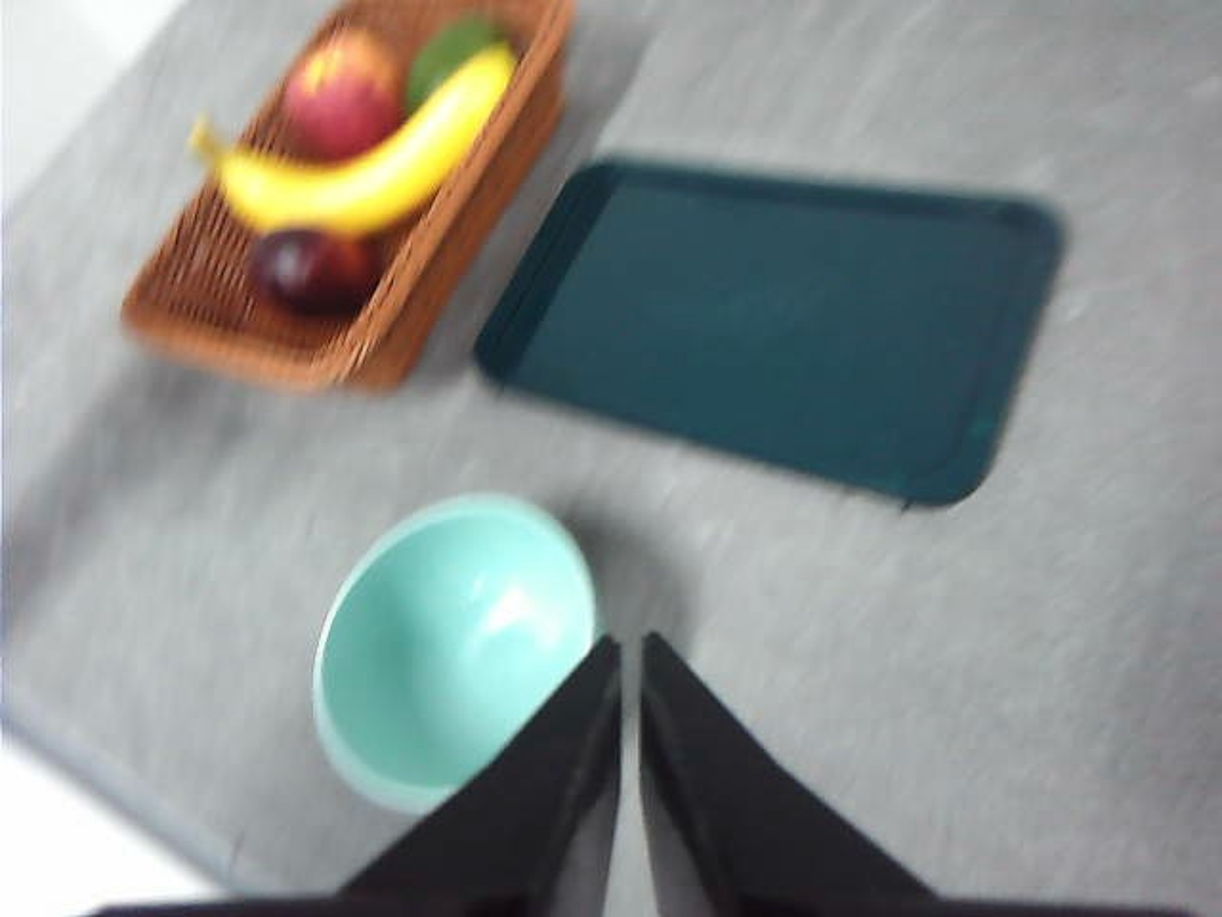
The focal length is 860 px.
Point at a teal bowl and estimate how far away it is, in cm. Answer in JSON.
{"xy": [464, 616], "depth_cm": 38.7}
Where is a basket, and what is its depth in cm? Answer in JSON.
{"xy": [193, 306], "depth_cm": 51.9}
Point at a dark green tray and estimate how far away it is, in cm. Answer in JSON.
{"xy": [833, 333], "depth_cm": 40.5}
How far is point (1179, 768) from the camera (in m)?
0.29
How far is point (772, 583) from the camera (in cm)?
36.3
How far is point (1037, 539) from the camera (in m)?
0.34
